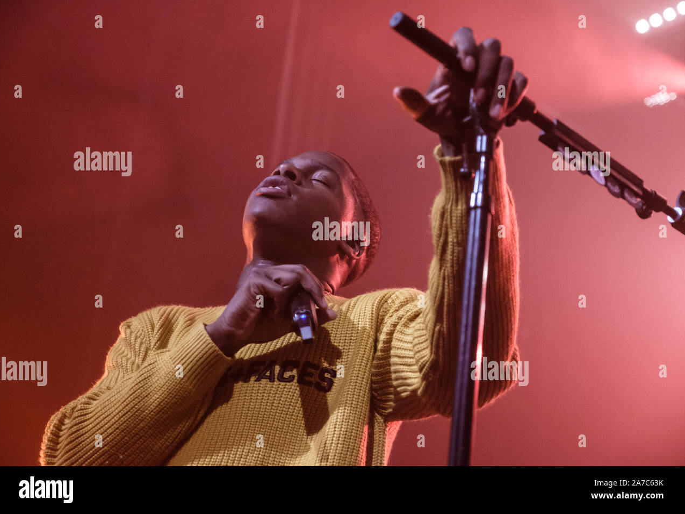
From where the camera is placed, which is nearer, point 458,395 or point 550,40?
point 458,395

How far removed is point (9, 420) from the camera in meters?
2.47

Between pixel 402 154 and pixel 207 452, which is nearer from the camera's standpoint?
pixel 207 452

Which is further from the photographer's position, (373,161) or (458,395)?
(373,161)

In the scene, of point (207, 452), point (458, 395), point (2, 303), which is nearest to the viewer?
point (458, 395)

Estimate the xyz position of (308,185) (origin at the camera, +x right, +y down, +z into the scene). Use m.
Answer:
(-0.08, -0.17, 1.43)

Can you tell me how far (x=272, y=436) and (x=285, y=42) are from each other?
179 centimetres

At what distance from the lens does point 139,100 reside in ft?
8.02

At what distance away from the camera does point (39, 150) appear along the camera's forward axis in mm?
2396

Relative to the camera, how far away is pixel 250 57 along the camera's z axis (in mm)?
2460

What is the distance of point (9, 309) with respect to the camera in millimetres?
2431

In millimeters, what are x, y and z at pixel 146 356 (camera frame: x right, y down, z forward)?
(-420, 213, 1298)

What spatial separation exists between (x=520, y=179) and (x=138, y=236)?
165 cm

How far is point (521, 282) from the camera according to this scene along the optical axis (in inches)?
104

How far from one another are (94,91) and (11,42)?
13.1 inches

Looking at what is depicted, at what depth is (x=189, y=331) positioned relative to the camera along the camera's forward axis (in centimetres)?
120

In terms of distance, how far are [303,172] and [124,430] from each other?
0.70 m

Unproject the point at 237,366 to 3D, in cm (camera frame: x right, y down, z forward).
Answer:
(-21, 22, 123)

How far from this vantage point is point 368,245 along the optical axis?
1.64 m

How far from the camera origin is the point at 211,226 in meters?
2.61

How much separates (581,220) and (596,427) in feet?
3.06

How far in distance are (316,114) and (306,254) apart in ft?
4.09

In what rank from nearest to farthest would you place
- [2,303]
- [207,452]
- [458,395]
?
1. [458,395]
2. [207,452]
3. [2,303]
